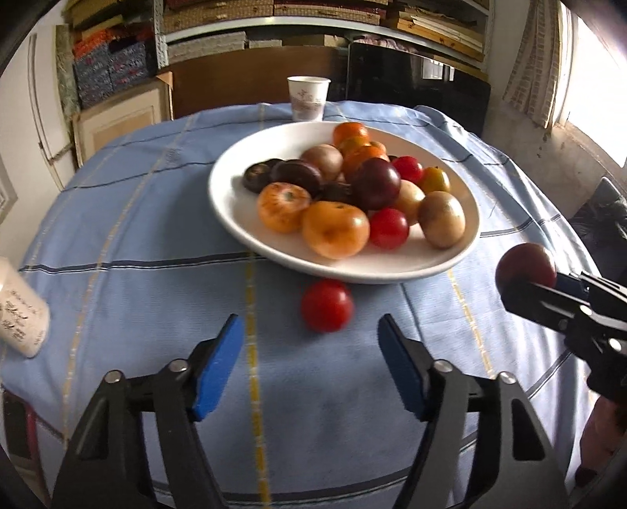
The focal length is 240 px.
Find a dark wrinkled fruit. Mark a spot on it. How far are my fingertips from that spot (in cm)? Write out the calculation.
Where the fingertips would meet: pixel (309, 321), depth ≈ 13.1 cm
Dark wrinkled fruit: pixel (255, 179), depth ≈ 20.7 cm
Ahead = object depth − fingertip depth = 20.7 − 13.1 = 7.6 cm
Right of the fingertips ≈ -4.9 cm
Down from the fingertips ≈ -10.6 cm
Total distance = √(ahead² + right² + down²) = √(7.6² + (-4.9)² + (-10.6)²) = 13.9 cm
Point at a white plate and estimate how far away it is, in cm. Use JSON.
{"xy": [234, 204], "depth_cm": 19.7}
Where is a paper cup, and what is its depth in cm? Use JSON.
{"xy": [308, 91], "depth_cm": 32.6}
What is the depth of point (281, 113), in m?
0.41
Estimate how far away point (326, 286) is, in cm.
13.1
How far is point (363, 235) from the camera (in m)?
0.15
